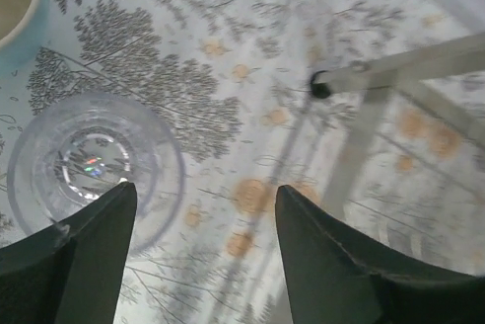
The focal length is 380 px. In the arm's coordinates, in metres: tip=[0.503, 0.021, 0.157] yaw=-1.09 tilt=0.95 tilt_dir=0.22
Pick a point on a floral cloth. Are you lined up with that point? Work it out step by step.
Floral cloth: pixel (198, 10)
Going straight down, the gripper lands at: (140, 174)
Gap right in the picture ≈ 0.043 m
Gap up in the picture ≈ 0.123 m
Picture right, in the arm's axes = (cos(yaw), sin(yaw)) = (cos(-1.09), sin(-1.09)) = (0.462, -0.887)
Picture up, in the arm's axes = (-sin(yaw), cos(yaw)) = (0.887, 0.462)
Move = gap right × picture right + gap up × picture up = 0.043 × (0.462, -0.887) + 0.123 × (0.887, 0.462) = (0.129, 0.019) m
Target = tip + move = (0.503, 0.021) + (0.129, 0.019) = (0.632, 0.040) m
Distance to move = √(0.129² + 0.019²) = 0.130 m
Lined up (within 0.02 m)? 0.130 ≥ 0.02, so no
